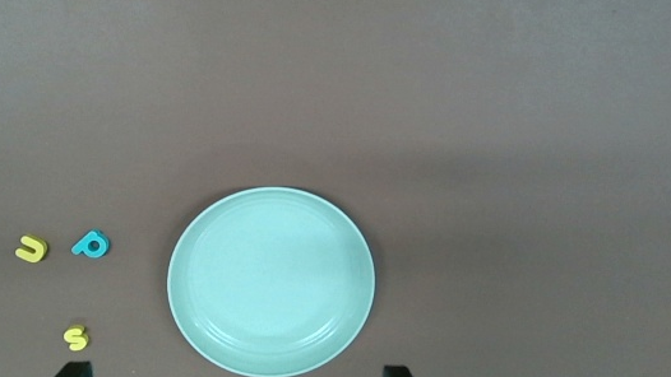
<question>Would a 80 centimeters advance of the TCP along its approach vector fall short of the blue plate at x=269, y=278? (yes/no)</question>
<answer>No.</answer>
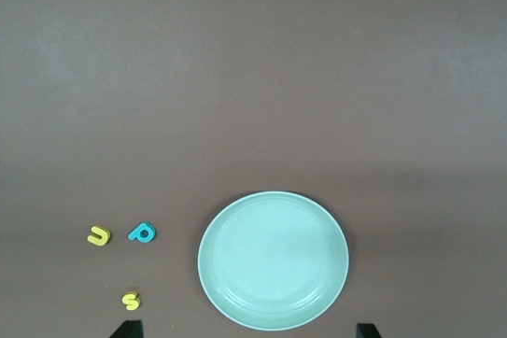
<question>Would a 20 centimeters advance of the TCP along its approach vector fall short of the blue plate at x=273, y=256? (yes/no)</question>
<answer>Yes.</answer>
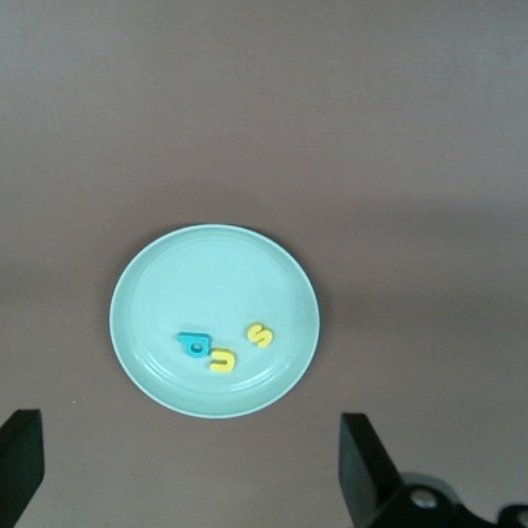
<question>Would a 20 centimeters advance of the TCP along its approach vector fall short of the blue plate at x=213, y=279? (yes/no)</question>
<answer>Yes.</answer>
